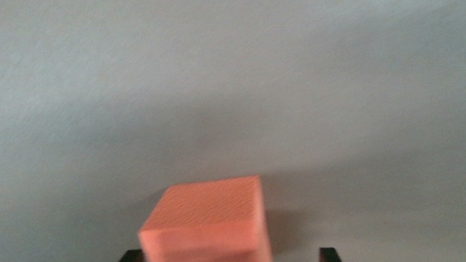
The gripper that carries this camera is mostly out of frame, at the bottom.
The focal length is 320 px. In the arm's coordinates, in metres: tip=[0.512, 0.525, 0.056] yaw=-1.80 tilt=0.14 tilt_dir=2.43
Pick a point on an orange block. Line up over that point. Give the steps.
Orange block: at (205, 244)
Where the gripper would land: (232, 255)
Gap right in the picture ≈ -0.012 m
Gap up in the picture ≈ 0.012 m
Picture right, in the arm's axes = (cos(yaw), sin(yaw)) = (cos(-1.80), sin(-1.80)) = (-0.227, -0.974)
Picture up, in the arm's axes = (-sin(yaw), cos(yaw)) = (0.974, -0.227)
Move = gap right × picture right + gap up × picture up = -0.012 × (-0.227, -0.974) + 0.012 × (0.974, -0.227) = (0.014, 0.009) m
New position = tip + move = (0.512, 0.525) + (0.014, 0.009) = (0.526, 0.534) m
Distance to move = √(0.014² + 0.009²) = 0.017 m
Already lined up (within 0.02 m)? 0.017 < 0.02, so yes
